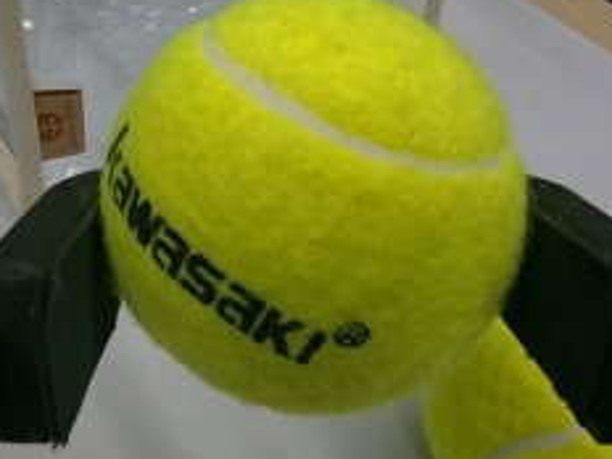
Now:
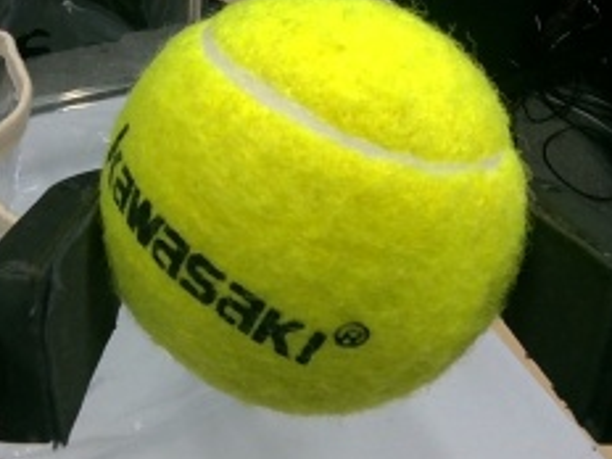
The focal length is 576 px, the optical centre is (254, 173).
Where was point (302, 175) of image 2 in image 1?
moved
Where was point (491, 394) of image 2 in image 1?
[607, 90]
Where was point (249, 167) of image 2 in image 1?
moved
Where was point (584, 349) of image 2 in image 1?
on the gripper
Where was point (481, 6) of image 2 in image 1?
out of view
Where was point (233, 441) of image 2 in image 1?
hidden
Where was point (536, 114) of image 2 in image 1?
hidden
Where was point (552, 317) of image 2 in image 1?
on the gripper
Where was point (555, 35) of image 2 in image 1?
out of view
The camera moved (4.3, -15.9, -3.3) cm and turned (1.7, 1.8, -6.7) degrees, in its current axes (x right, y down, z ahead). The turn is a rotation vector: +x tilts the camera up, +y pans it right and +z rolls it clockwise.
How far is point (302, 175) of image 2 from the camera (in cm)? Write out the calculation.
Match in image 1: it moved, so can't triangulate
Depth: about 6.4 cm
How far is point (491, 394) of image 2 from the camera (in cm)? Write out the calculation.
Match in image 1: (607, 90)
Lens distortion: small
Without the rotation = (607, 90) rotated by (-1.7, -1.8, 6.7) degrees = (588, 148)
Shift in y = 148 - 394 = -246 px
Pixels from centre = 148 - 173 = -25 px
Depth = (focal length * move down - pixels from centre * move ahead) / shift = (576 * (-15.9) - (-25) * (-3.3)) / (-246) = (-9158.4 - 82.5) / (-246) = -9240.9 / (-246) = 37.6 cm
